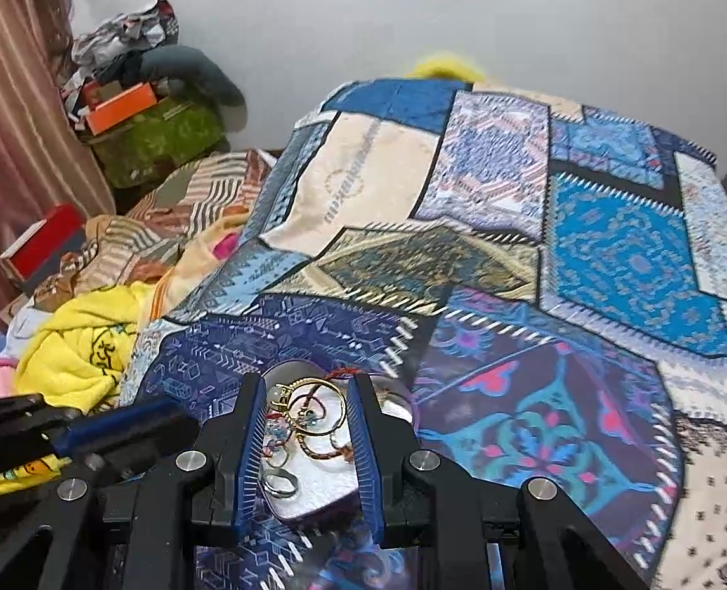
- lens-to-surface at <102, 170> distance: 144 centimeters
- lens-to-surface at <543, 499> distance: 7 centimeters
- lens-to-surface at <506, 131> distance: 55 centimeters
- lens-to-surface at <285, 329> distance: 29 centimeters
- lens-to-surface at <244, 305> distance: 33 centimeters
- lens-to-surface at <442, 184> distance: 53 centimeters
- the surface at <306, 481> depth (from camera): 20 centimeters
